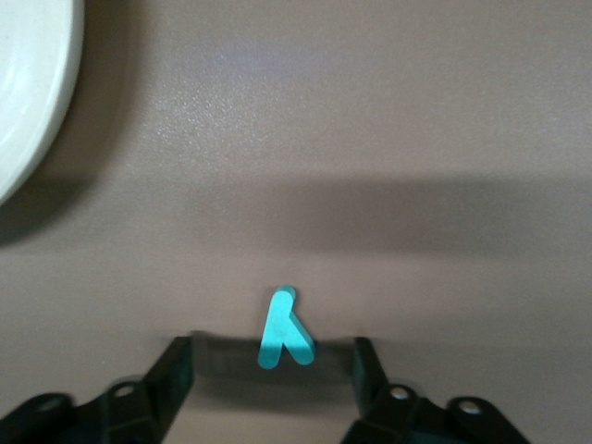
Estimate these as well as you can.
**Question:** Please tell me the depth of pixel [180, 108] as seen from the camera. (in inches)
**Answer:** around 5.6 inches

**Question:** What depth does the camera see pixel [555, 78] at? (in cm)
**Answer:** around 12.8 centimeters

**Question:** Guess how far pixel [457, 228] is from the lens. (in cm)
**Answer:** around 14.0 centimeters

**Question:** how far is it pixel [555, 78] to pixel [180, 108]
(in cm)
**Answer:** around 14.1 centimeters

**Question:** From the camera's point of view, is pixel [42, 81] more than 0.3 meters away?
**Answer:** no

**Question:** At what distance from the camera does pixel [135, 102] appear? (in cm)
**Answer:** around 14.4 centimeters

